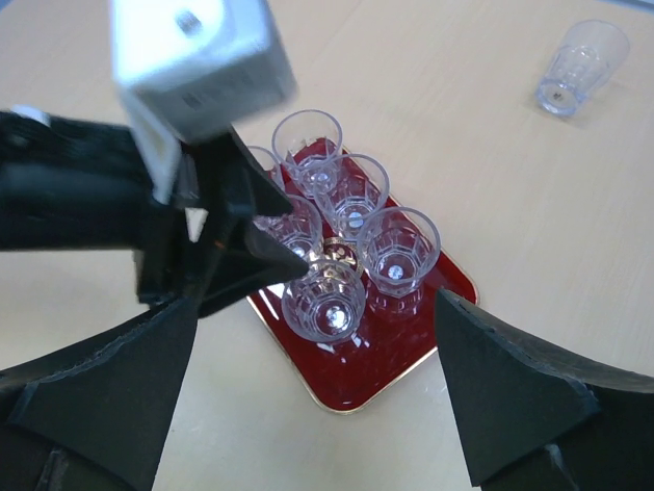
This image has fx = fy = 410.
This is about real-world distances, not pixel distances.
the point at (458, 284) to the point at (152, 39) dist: 12.2 inches
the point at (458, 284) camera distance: 14.3 inches
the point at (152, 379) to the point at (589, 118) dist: 18.7 inches
